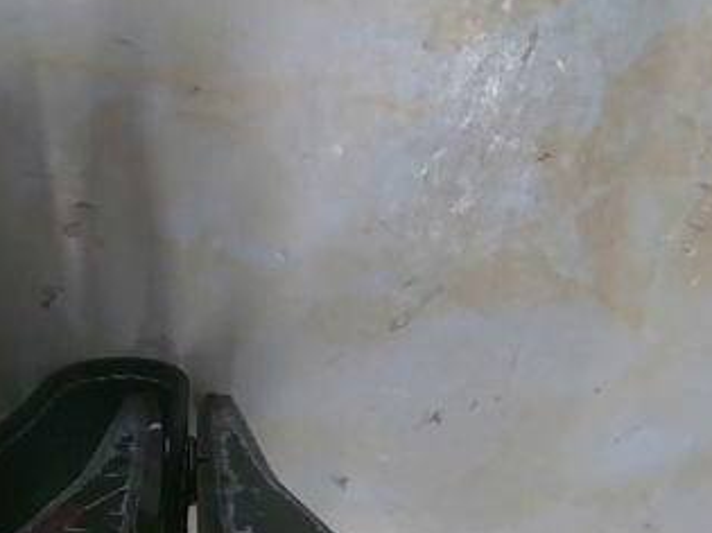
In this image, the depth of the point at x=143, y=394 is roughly 0.14 m.
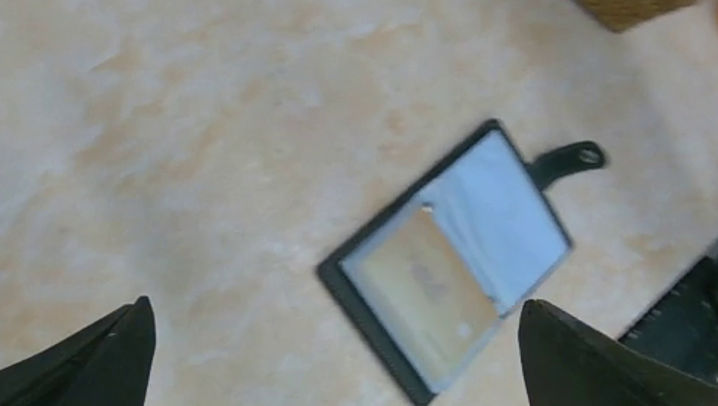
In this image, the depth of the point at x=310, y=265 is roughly 0.35 m.
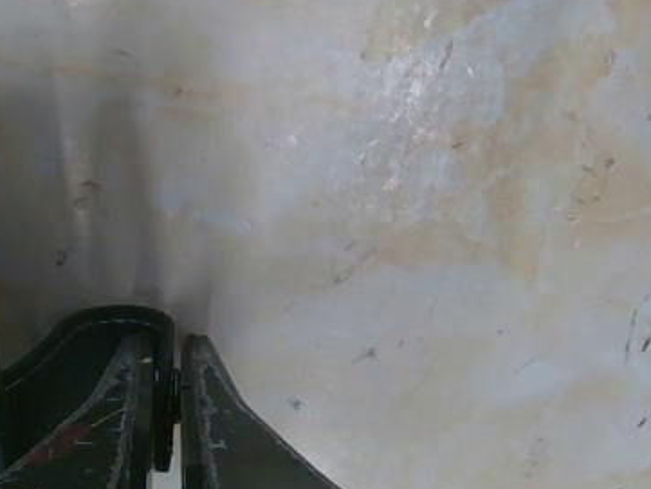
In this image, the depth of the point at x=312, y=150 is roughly 0.14 m.
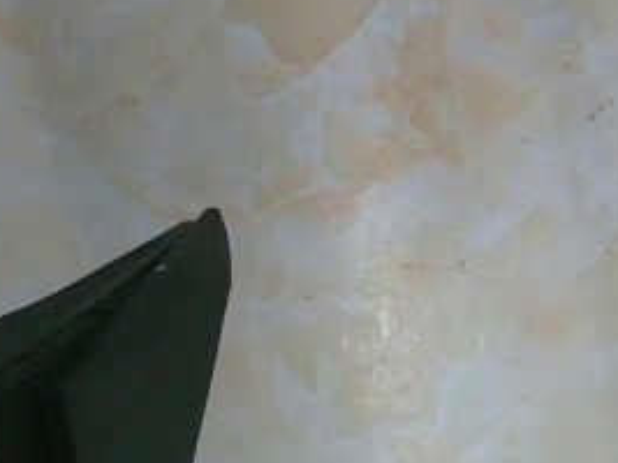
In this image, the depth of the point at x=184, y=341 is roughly 0.14 m.
